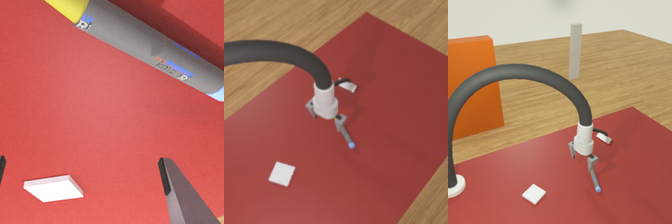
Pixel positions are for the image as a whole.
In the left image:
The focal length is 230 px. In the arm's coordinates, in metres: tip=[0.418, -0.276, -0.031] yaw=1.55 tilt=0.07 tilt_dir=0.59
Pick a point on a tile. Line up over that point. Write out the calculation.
Tile: at (54, 188)
Spot straight below the gripper: (80, 82)
Error right in the image ≈ -0.033 m
Error up in the image ≈ -0.177 m
Image right, in the arm's axes = (cos(yaw), sin(yaw)) = (cos(1.55), sin(1.55)) = (0.021, 1.000)
Image up, in the arm's axes = (-sin(yaw), cos(yaw)) = (-1.000, 0.021)
Move = error right · image right + error up · image up = -0.033 · (0.021, 1.000) + (-0.177) · (-1.000, 0.021) = (0.176, -0.037) m
Goal = tip + move = (0.418, -0.276) + (0.176, -0.037) = (0.594, -0.313) m
Distance to move = √(0.176² + (-0.037)²) = 0.180 m
Lined up before moving (within 0.02 m)? 0.180 ≥ 0.02, so no
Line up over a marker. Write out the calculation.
Marker: at (147, 45)
Spot straight below the gripper: (80, 82)
Error right in the image ≈ 0.033 m
Error up in the image ≈ 0.041 m
Image right, in the arm's axes = (cos(yaw), sin(yaw)) = (cos(1.55), sin(1.55)) = (0.021, 1.000)
Image up, in the arm's axes = (-sin(yaw), cos(yaw)) = (-1.000, 0.021)
Move = error right · image right + error up · image up = 0.033 · (0.021, 1.000) + 0.041 · (-1.000, 0.021) = (-0.040, 0.034) m
Goal = tip + move = (0.418, -0.276) + (-0.040, 0.034) = (0.378, -0.242) m
Distance to move = √((-0.040)² + 0.034²) = 0.052 m
Lined up before moving (within 0.02 m)? 0.052 ≥ 0.02, so no
